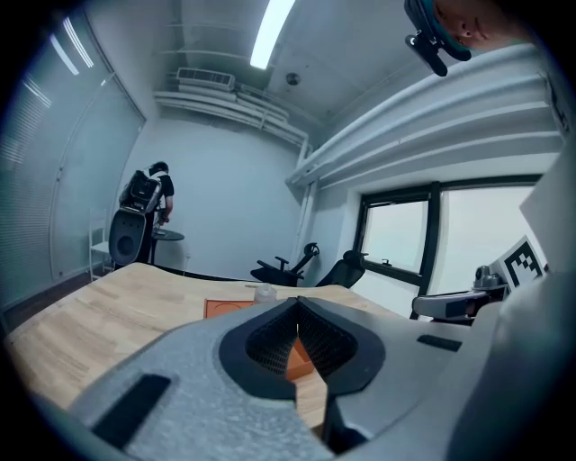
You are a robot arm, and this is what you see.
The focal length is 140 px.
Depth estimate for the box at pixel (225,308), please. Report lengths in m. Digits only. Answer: 0.343
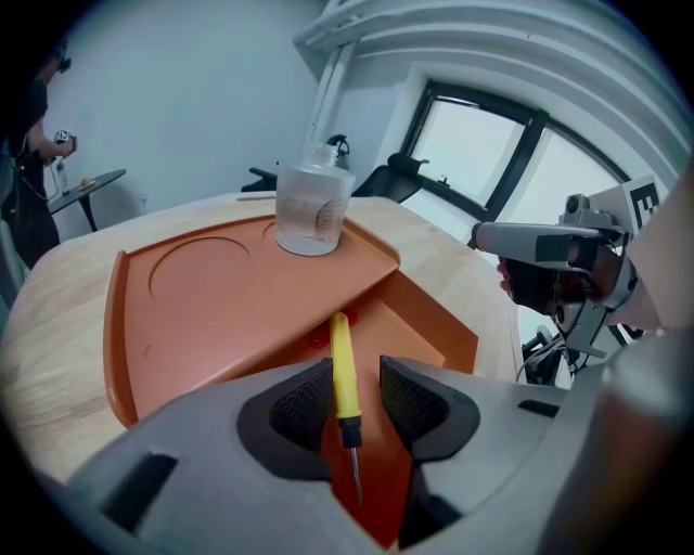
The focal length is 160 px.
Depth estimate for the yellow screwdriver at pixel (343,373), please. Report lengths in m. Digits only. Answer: 0.115
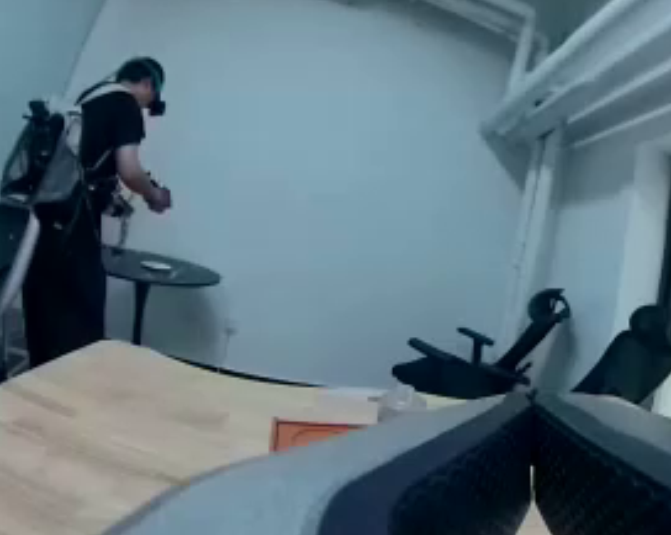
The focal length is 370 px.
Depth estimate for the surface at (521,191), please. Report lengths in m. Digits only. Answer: 2.331
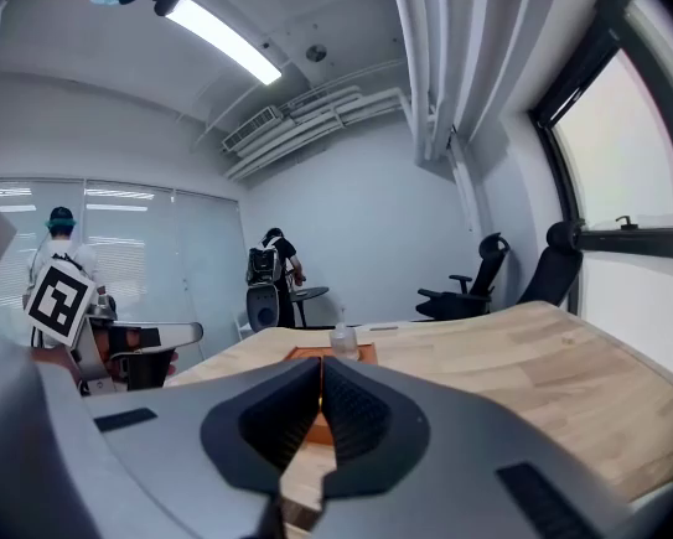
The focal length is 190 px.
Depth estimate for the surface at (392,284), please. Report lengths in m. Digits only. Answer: 2.267
